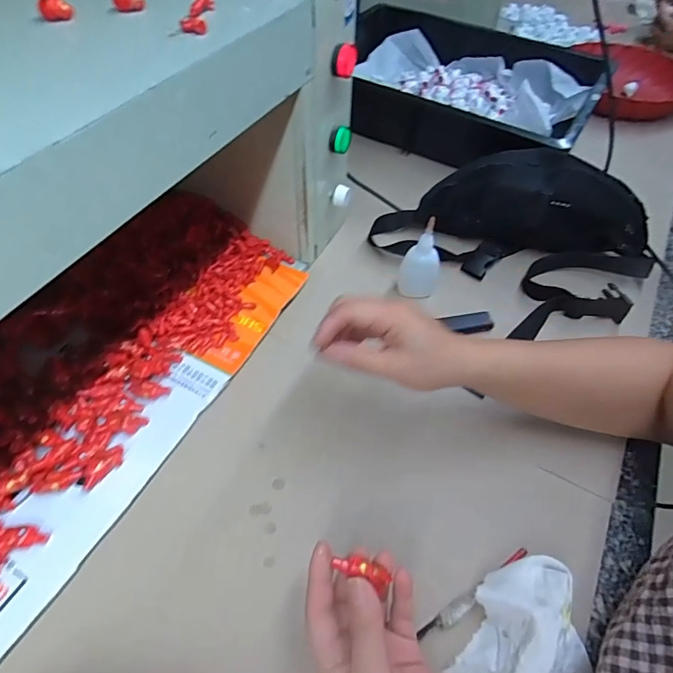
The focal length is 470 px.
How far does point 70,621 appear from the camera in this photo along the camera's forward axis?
32.8 cm

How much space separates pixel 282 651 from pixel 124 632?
0.371ft

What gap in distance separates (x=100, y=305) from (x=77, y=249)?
25.0 cm

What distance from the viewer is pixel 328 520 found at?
1.312 feet

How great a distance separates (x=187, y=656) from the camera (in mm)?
327

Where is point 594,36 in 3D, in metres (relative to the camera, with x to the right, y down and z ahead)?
(0.703, -0.816, 1.267)

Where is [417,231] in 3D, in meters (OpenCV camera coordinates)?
(0.111, -0.143, 0.634)

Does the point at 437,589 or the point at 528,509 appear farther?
the point at 528,509

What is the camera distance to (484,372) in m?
0.37

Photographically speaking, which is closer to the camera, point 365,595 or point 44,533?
point 365,595

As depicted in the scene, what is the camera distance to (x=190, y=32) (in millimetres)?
312

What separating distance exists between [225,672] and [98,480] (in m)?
0.18

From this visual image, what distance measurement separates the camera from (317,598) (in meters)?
0.31

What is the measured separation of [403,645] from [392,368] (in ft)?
0.61

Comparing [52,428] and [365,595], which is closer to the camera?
[365,595]

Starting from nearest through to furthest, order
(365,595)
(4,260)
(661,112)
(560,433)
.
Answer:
1. (4,260)
2. (365,595)
3. (560,433)
4. (661,112)

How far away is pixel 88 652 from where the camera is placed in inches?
12.59

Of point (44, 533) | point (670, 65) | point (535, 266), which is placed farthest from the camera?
point (670, 65)

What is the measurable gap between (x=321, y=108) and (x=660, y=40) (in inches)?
46.38

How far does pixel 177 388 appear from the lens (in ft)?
1.49

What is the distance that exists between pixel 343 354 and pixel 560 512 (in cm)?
24.1

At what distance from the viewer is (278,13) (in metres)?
0.35

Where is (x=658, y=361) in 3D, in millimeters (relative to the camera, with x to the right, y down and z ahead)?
(270, 21, 390)
